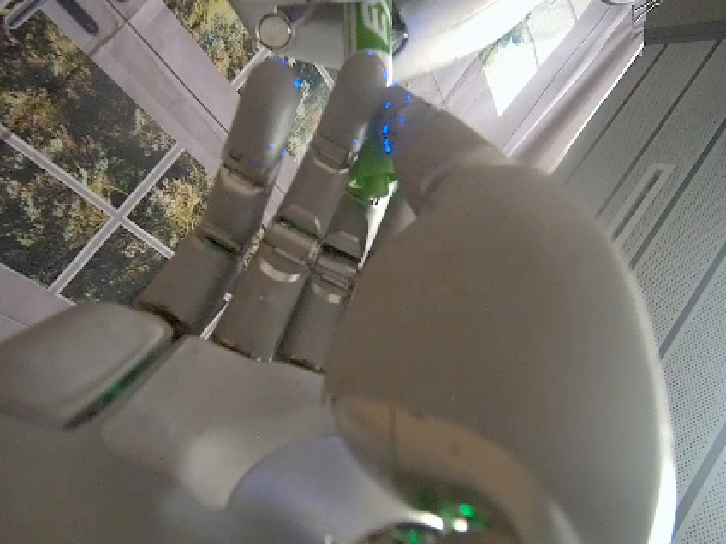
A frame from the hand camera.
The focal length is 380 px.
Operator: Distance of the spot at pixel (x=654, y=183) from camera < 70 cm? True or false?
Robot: False.
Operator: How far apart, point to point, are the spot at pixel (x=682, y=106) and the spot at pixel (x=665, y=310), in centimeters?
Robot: About 92.6 cm.
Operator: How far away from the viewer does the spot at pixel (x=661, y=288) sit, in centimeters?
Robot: About 131.3 cm.
